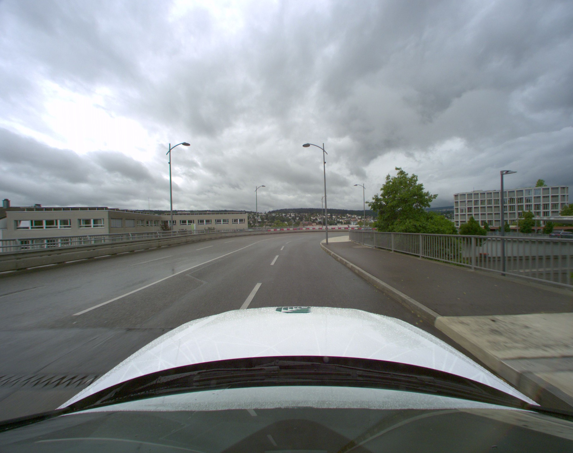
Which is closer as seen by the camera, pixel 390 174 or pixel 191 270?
pixel 191 270

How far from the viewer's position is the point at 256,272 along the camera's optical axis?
287 inches

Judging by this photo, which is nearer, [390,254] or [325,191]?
[390,254]

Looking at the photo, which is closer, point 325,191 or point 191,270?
point 191,270

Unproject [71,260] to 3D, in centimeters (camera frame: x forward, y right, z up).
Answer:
(979, -998, -159)

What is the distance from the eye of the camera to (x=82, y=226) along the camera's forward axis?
3754cm

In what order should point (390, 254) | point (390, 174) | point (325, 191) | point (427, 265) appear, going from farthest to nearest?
point (325, 191) > point (390, 174) > point (390, 254) > point (427, 265)

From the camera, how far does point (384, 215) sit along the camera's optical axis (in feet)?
46.1

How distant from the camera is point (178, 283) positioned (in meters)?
6.03

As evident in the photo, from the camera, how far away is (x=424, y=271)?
6216 millimetres

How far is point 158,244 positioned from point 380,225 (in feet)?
52.7

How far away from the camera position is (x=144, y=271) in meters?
7.79

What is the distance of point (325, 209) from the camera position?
18.3 metres

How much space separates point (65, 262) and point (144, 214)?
1984 inches

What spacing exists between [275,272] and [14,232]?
175 ft

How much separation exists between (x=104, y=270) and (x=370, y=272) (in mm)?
9601

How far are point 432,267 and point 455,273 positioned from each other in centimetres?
80

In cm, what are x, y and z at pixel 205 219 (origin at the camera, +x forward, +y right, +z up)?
(6493, -2587, 165)

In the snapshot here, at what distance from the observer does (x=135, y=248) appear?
13.7 meters

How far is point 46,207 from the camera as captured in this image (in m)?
36.9

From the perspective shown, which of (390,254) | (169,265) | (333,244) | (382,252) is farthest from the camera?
(333,244)

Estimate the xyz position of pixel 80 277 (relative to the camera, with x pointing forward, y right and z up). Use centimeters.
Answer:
(701, -686, -169)

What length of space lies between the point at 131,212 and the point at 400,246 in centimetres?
5329
